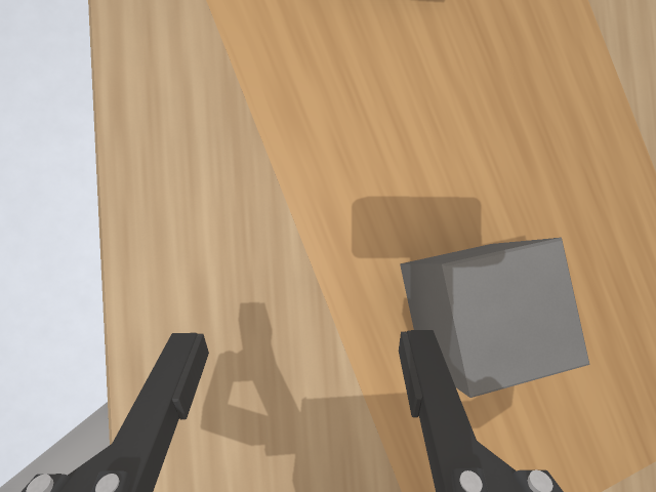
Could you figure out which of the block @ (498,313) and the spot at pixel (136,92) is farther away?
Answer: the spot at pixel (136,92)
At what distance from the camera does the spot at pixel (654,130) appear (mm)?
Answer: 211 millimetres
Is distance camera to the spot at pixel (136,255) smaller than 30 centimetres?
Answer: yes
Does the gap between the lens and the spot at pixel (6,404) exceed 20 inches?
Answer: yes
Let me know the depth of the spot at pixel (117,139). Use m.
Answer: 0.173 metres
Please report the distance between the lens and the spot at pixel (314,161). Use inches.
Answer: 7.3 inches
